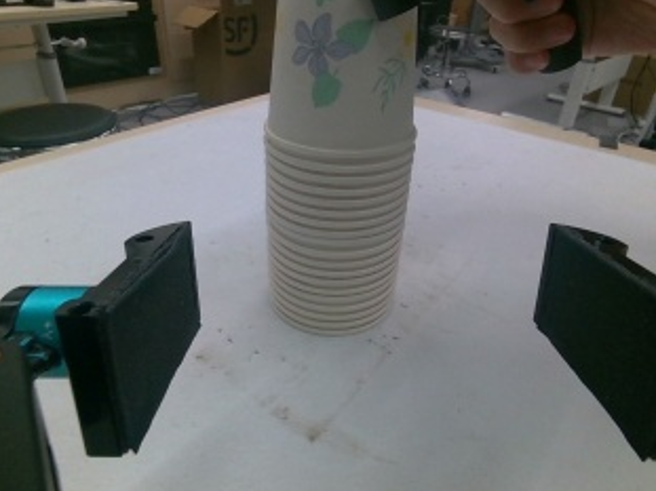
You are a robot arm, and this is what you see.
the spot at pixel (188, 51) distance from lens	108 in
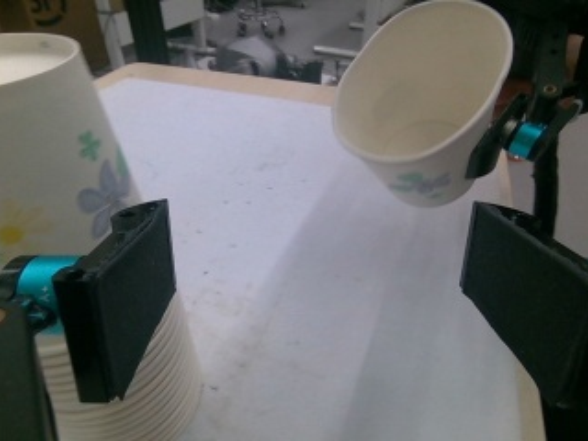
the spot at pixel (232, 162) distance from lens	16 in
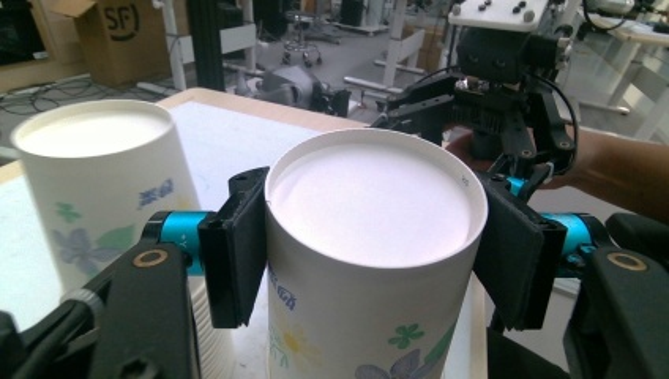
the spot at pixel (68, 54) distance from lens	90 in
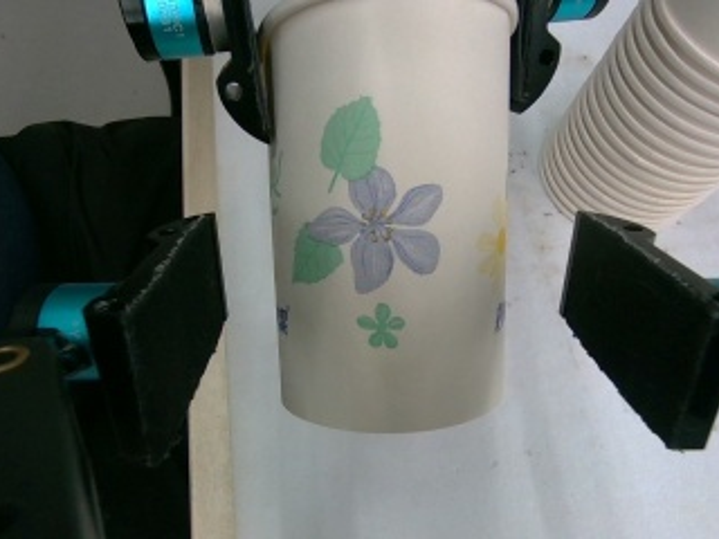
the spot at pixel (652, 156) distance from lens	7 in
